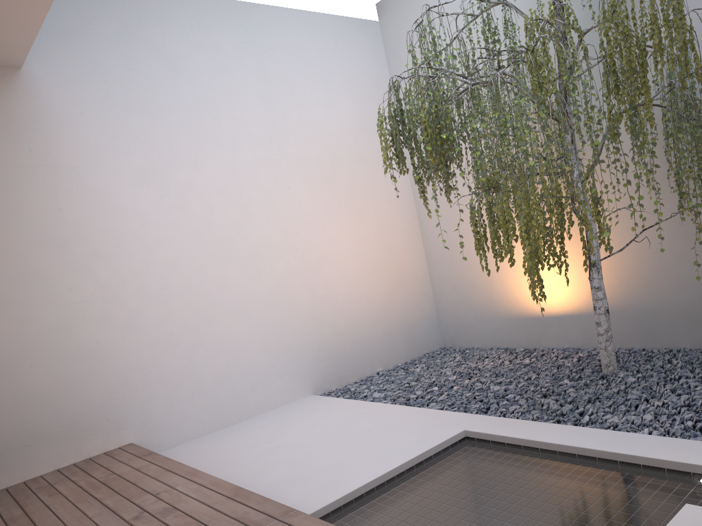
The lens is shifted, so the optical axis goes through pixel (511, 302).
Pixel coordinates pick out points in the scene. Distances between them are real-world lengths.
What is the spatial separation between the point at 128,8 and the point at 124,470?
3097mm

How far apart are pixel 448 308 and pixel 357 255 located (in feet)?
3.44

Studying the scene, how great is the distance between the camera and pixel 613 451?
2599 millimetres

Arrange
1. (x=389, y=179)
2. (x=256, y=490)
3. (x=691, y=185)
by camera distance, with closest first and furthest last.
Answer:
(x=256, y=490)
(x=691, y=185)
(x=389, y=179)

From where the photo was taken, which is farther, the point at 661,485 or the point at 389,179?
the point at 389,179

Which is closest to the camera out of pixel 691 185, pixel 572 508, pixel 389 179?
pixel 572 508

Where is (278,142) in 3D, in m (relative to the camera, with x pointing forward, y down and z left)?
(4.71, -1.31, 1.94)

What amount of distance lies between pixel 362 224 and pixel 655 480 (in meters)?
3.80

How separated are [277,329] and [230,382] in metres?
0.54

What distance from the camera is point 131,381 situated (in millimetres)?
3898

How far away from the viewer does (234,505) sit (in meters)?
2.48

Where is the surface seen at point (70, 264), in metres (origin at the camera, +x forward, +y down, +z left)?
(3.68, -0.24, 2.83)

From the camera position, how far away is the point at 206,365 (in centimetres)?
424

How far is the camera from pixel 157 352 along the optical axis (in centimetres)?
402

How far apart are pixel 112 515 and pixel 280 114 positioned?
3282 mm

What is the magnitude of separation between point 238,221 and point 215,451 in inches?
69.0

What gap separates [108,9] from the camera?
3.88 meters

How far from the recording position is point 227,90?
14.5 ft

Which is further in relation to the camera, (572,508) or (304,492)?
(304,492)

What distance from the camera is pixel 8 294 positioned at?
11.3ft

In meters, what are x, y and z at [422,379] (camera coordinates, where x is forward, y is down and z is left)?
(4.74, 0.63, 0.73)

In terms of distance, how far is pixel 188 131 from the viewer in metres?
4.21

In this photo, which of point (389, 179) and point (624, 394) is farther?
point (389, 179)
